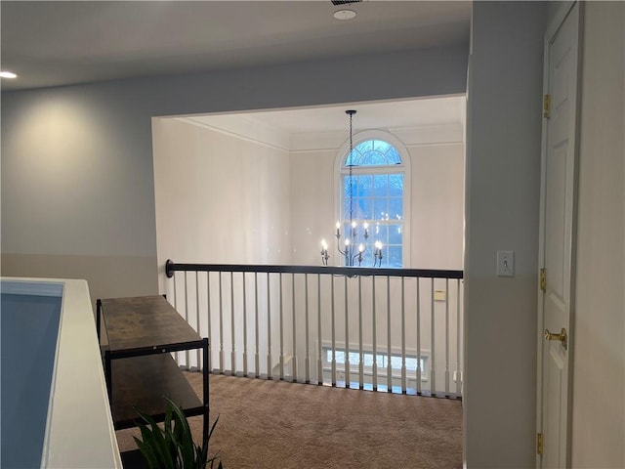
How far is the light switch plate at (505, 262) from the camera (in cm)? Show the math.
Endpoints: (505, 250), (505, 277)
Physical span ≈ 11.3 cm
Span in the image = 277 − 250 = 27 px
Focal length ≈ 470 px
Distance from the camera = focal length × physical span ÷ span in the image = 470 × 11.3 ÷ 27 = 196.7 cm
